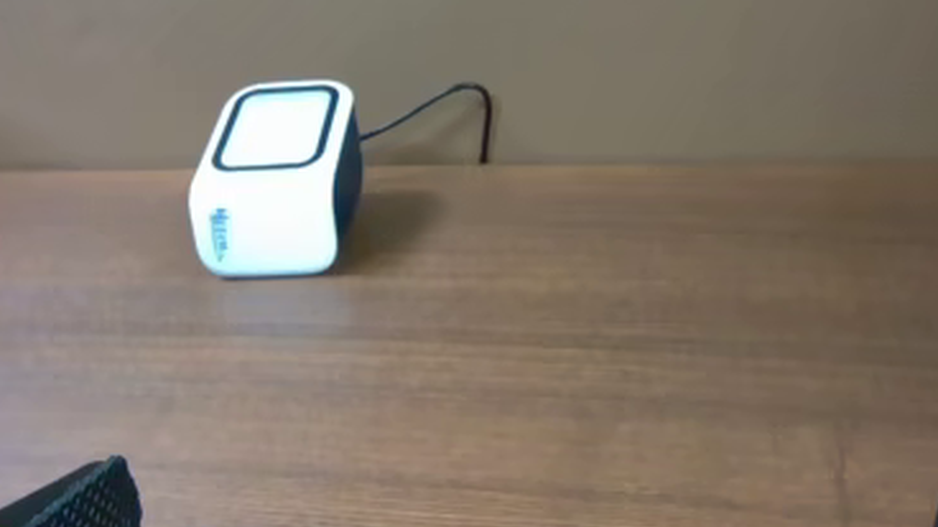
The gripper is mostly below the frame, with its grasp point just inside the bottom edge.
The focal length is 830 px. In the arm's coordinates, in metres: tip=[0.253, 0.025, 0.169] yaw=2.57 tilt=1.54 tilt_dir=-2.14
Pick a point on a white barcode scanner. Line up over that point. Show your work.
White barcode scanner: at (279, 169)
Spot straight below the gripper: below the image
Error right in the image ~ -0.164 m
Error up in the image ~ 0.381 m
Image right, in the arm's axes = (cos(yaw), sin(yaw)) = (cos(2.57), sin(2.57)) = (-0.841, 0.541)
Image up, in the arm's axes = (-sin(yaw), cos(yaw)) = (-0.541, -0.841)
Move = error right * image right + error up * image up = -0.164 * (-0.841, 0.541) + 0.381 * (-0.541, -0.841) = (-0.068, -0.409) m
Goal = tip + move = (0.253, 0.025) + (-0.068, -0.409) = (0.185, -0.384) m
Length of the move = sqrt((-0.068)**2 + (-0.409)**2) = 0.415 m
Lined up already (within 0.02 m)? 0.415 >= 0.02, so no
